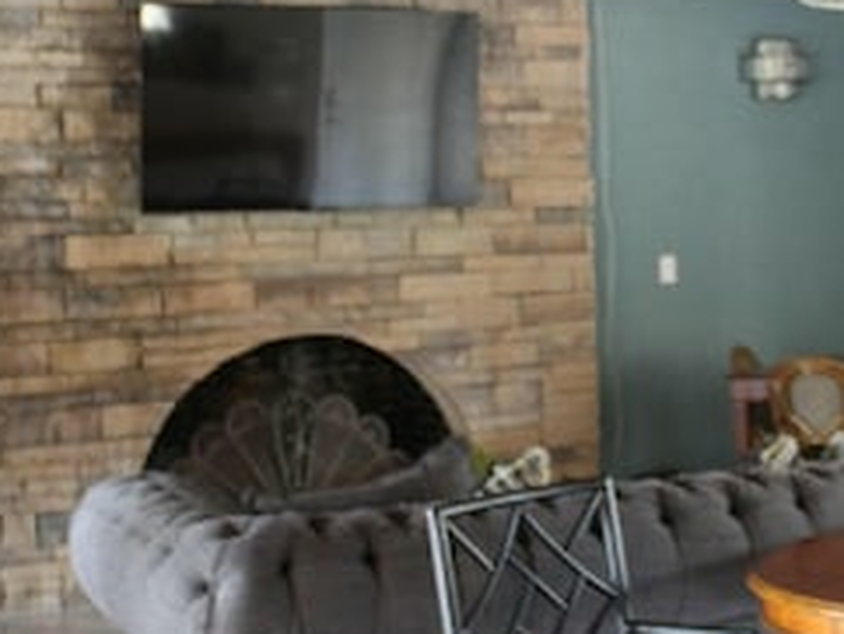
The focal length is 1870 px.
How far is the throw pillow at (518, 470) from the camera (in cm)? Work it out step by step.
Edges: (480, 485), (556, 472)
True size ≈ 19.7 cm
Size in pixels = sqrt((556 - 480)^2 + (485 - 472)^2) = 77 px
Distance = focal length * true size / size in pixels = 1870 * 19.7 / 77 = 478.4 cm
